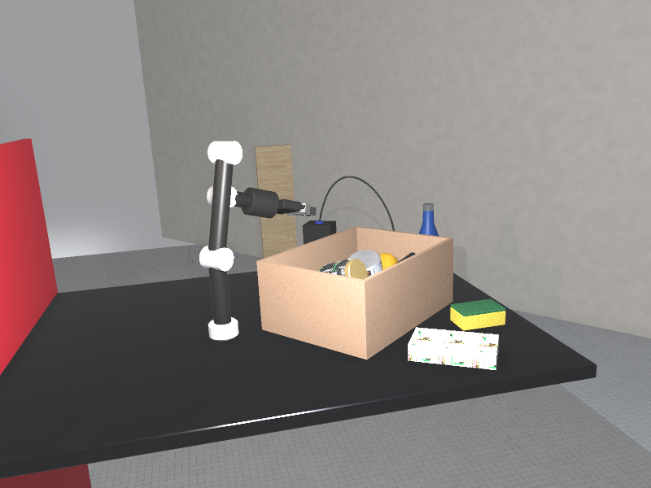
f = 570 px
Which sits in front relative to the camera, the spot at (417, 315) or the box at pixel (454, 348)? -> It looks like the box at pixel (454, 348) is nearer.
How far off is the sponge at pixel (478, 314) from whoever took this picture? -> Maybe 1.30 m.
Can you tell how far the spot at (252, 342) is from the camera? -> Roughly 1.29 m.
I'd like to know how much farther the spot at (318, 241) is than the spot at (375, 333) from where the camera is. -> I'd say 0.28 m.
Depth estimate for the spot at (282, 318), please. -> I'd say 1.31 m.
The spot at (377, 332) is how far from the camera? -> Looks like 1.20 m.
Please tell me the depth of the spot at (408, 275) as seen from the camera. -> 1.28 m, roughly.
